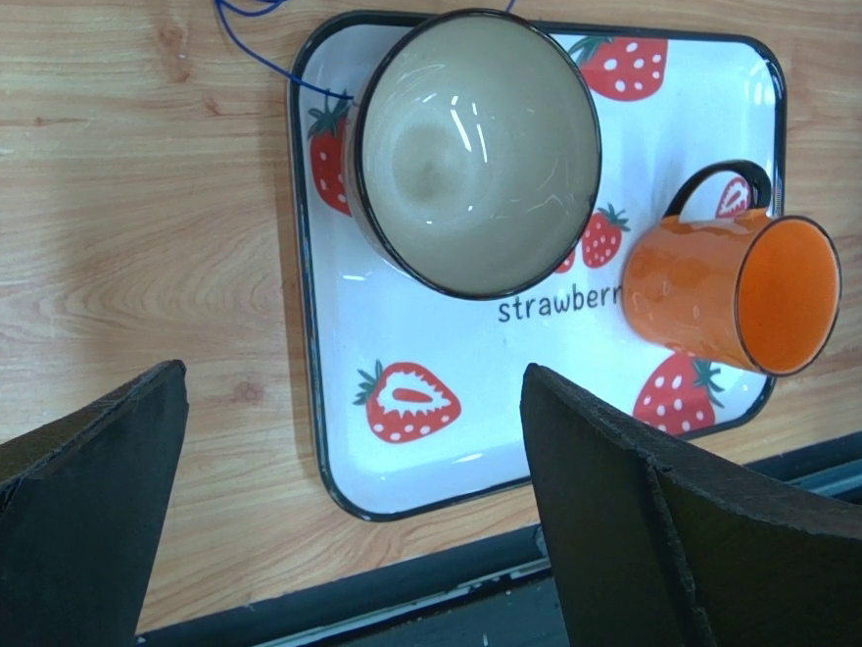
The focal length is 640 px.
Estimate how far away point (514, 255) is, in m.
0.317
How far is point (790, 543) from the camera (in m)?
0.057
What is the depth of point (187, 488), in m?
0.320
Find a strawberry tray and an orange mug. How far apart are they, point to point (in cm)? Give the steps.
Strawberry tray: pixel (419, 356), depth ~ 35.9 cm
Orange mug: pixel (733, 277), depth ~ 33.3 cm
Gap across the image ~ 16.9 cm
Depth gap = 35.9 - 33.3 = 2.6 cm
Straight-line distance = sqrt(gap across the image**2 + depth gap**2) = sqrt(16.9**2 + 2.6**2) = 17.1 cm
